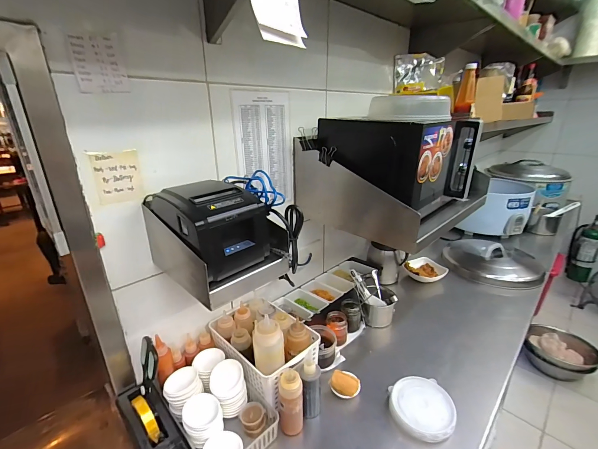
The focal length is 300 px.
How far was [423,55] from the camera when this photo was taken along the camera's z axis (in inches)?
43.35

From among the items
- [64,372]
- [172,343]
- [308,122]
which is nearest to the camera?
[172,343]

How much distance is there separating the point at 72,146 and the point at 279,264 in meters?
0.42

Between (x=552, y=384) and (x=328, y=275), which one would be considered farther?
(x=552, y=384)

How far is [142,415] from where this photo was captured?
58.5cm

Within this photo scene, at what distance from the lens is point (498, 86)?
3.624 ft

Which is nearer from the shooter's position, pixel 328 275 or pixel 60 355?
pixel 328 275

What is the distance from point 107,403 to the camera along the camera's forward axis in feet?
2.46

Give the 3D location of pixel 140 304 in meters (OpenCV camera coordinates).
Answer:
(-0.354, 0.179, 0.659)

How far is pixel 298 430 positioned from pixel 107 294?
0.50m

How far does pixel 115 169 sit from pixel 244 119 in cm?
31.3

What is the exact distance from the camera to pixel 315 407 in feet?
2.26

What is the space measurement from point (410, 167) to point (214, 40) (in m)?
0.50

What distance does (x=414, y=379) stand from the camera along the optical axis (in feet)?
2.40

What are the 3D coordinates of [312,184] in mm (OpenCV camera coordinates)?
(41, -122, 903)

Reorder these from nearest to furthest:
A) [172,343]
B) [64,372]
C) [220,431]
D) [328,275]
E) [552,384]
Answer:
[220,431] → [172,343] → [328,275] → [552,384] → [64,372]

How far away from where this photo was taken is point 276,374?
0.65 m

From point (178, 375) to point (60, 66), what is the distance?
63.1 centimetres

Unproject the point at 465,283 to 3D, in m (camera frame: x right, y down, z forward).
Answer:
(0.732, 0.260, 1.301)

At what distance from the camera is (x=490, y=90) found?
3.677 ft

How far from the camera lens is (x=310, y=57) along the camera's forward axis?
843 mm

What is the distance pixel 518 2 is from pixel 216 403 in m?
1.75

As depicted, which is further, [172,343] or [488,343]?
[488,343]
